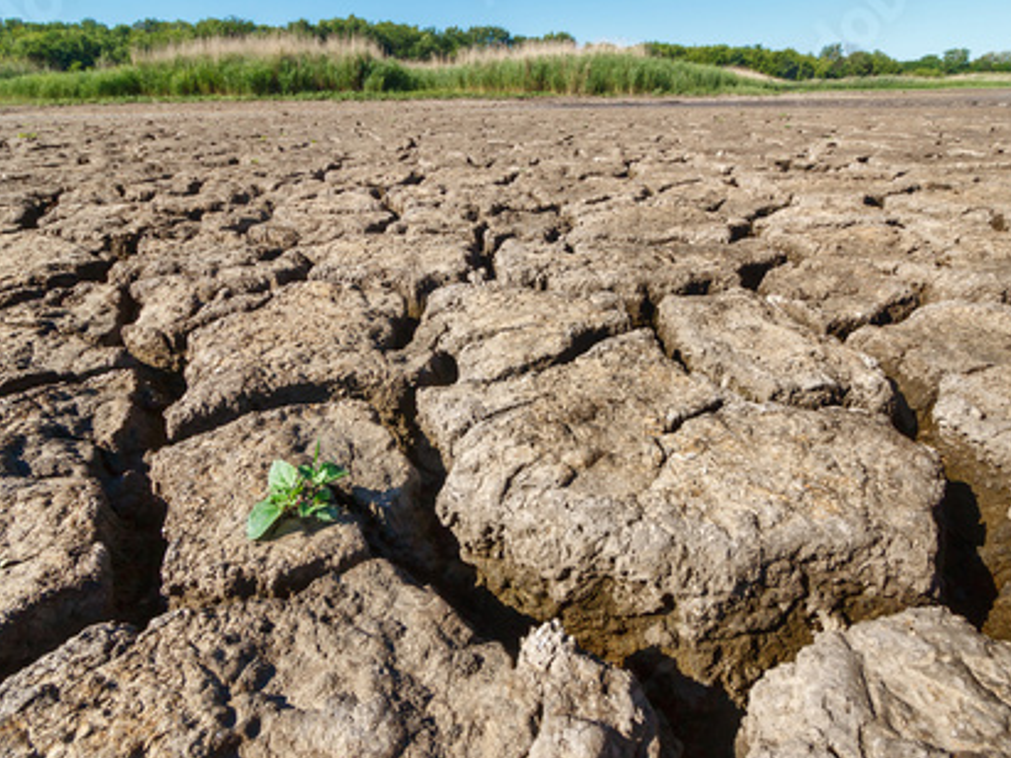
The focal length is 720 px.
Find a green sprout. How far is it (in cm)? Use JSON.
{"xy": [296, 495], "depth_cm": 44.0}
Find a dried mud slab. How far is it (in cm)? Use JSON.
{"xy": [680, 510], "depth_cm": 44.2}
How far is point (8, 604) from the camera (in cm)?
41.4
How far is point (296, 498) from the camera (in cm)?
44.0
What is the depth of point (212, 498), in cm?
45.4
